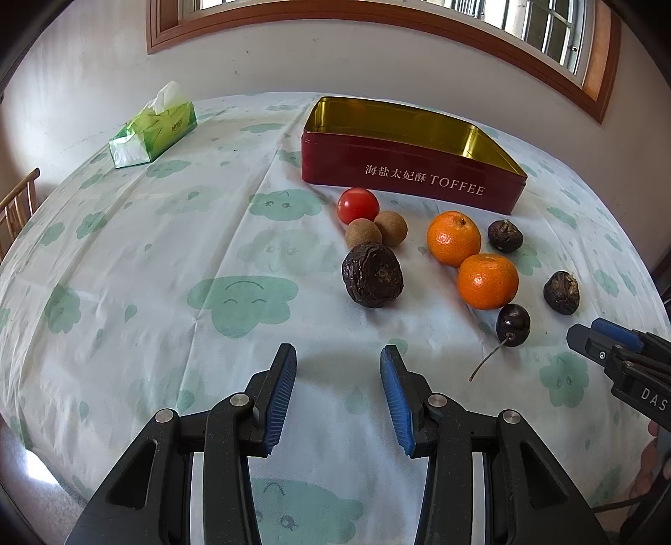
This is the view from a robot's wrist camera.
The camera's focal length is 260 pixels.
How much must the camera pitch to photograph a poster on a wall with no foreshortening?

51 deg

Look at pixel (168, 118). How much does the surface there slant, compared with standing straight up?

37 deg

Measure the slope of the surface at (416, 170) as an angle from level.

89 deg

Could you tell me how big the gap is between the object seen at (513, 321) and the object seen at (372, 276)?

6.5 cm

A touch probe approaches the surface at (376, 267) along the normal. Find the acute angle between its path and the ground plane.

50 deg

